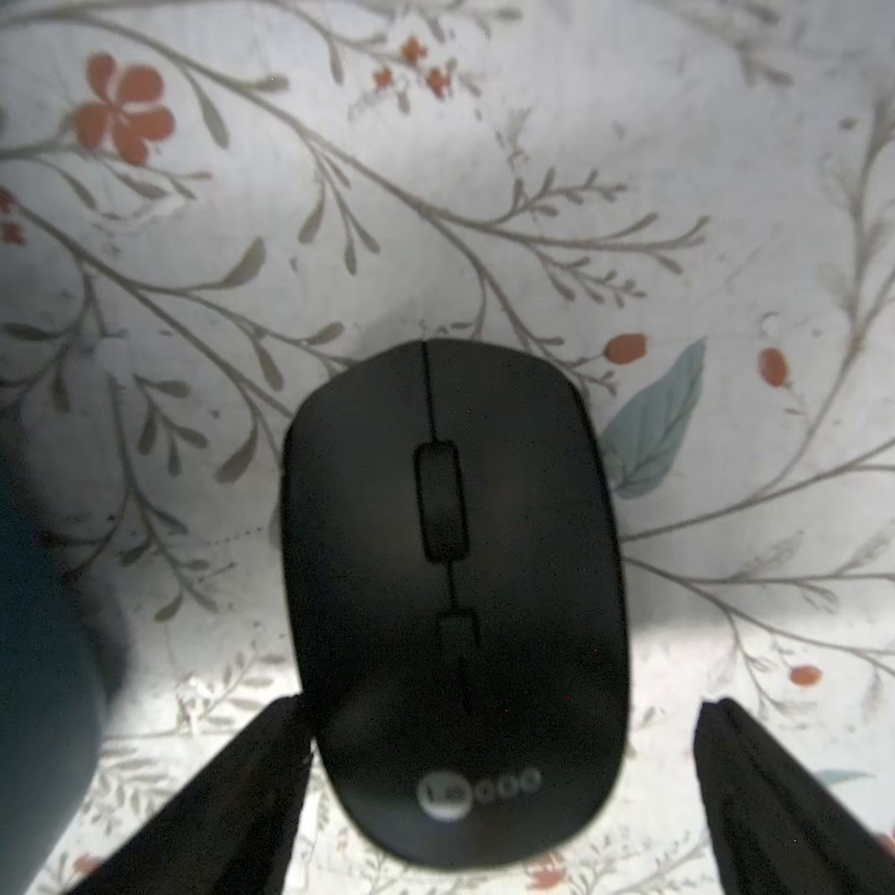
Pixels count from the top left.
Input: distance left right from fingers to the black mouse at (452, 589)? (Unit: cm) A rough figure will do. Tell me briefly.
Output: Estimate: 1 cm to the left.
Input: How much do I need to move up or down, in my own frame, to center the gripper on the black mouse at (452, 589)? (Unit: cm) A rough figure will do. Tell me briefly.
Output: Shift 3 cm up to line up.
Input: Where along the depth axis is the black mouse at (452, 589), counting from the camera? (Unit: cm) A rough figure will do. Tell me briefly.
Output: It's 8 cm away.
